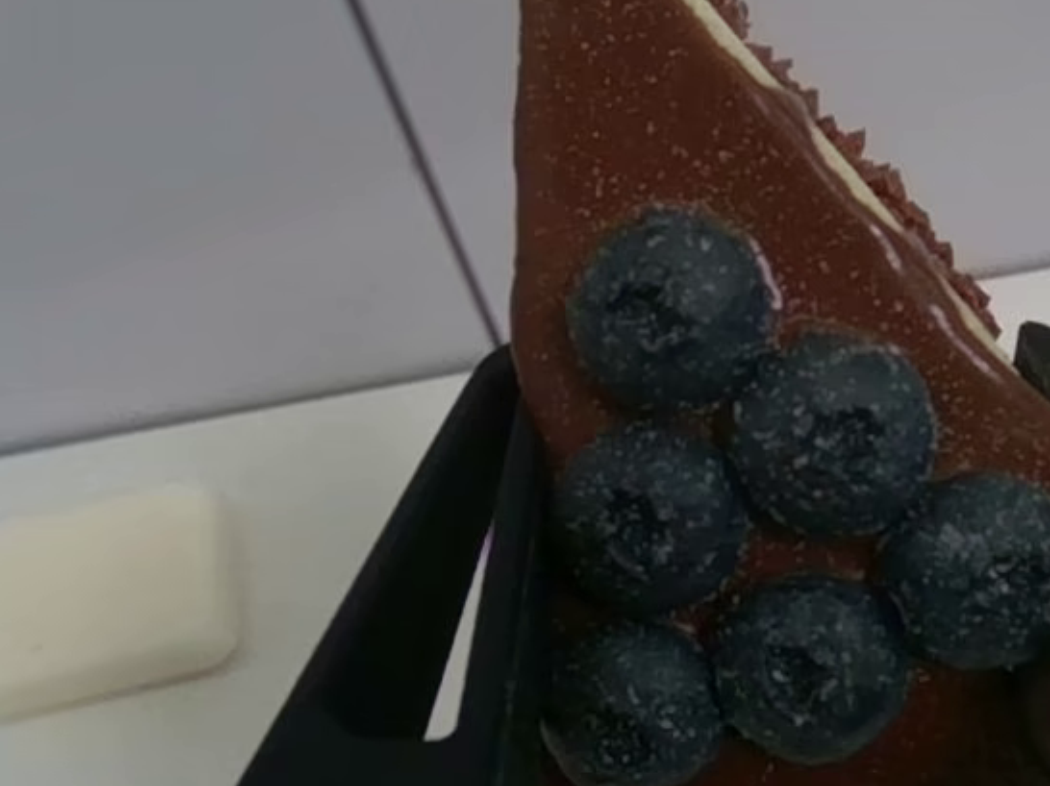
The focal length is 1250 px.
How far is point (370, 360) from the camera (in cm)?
42.8
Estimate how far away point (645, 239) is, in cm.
10.8
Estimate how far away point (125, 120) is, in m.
0.315
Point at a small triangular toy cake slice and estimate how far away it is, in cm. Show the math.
Pixel: (766, 502)
Endpoints: (519, 370), (999, 346)
Apparent span = sqrt((999 - 519)^2 + (370 - 346)^2) = 481 px
Actual span ≈ 4.4 cm
Depth = focal length * actual span / apparent span = 1250 * 4.4 / 481 = 11.4 cm
